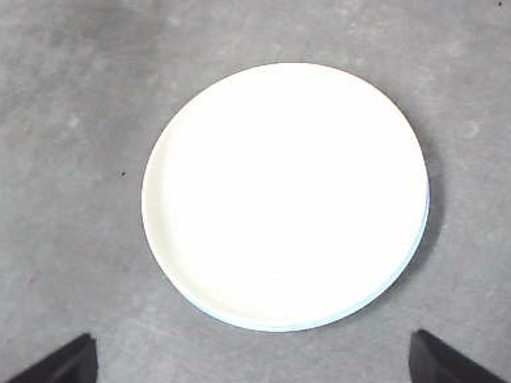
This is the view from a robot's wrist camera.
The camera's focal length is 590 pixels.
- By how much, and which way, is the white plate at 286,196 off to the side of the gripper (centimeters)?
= right: 2.5
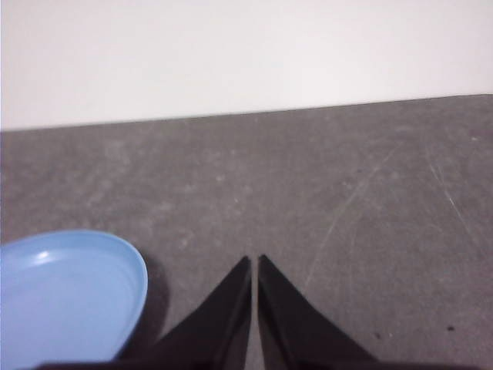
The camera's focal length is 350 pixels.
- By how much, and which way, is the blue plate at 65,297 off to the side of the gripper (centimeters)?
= left: 15.8
